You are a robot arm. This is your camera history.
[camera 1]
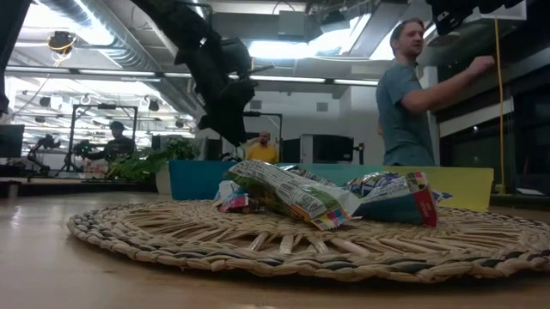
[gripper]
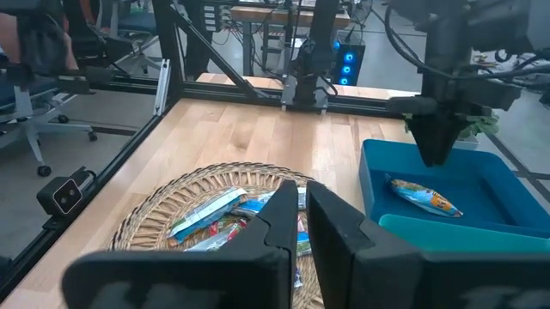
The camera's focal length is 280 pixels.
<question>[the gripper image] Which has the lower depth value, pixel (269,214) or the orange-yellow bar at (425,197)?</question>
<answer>pixel (269,214)</answer>
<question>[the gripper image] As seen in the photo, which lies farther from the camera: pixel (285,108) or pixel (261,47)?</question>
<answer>pixel (261,47)</answer>
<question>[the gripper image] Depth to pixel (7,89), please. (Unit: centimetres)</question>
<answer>149.4 centimeters</answer>
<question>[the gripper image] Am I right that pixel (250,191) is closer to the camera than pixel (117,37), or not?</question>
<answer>yep</answer>
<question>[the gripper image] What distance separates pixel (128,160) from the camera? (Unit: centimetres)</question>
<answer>56.1 centimeters</answer>
